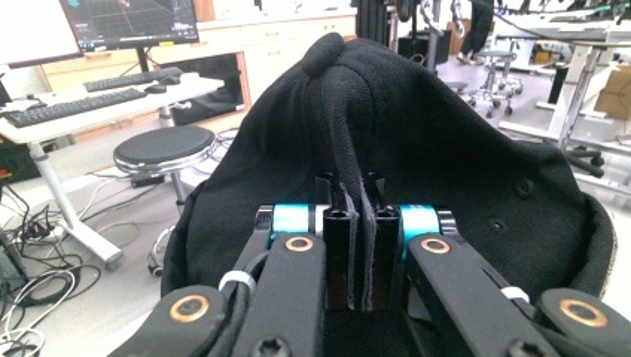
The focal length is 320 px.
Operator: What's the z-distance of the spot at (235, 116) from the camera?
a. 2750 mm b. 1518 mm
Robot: a
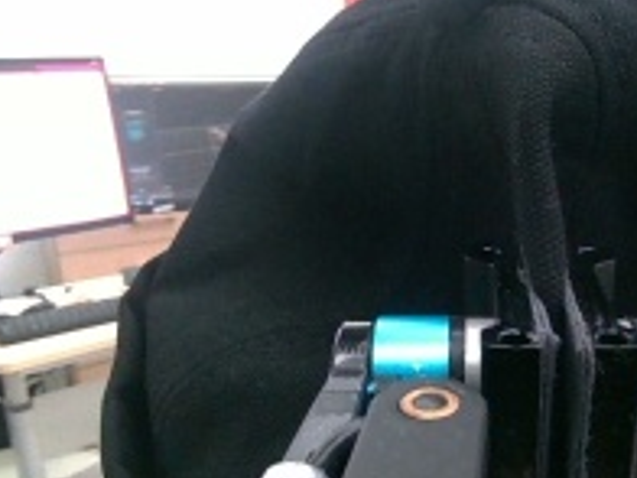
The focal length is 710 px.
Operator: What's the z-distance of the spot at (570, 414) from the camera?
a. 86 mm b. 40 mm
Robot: a
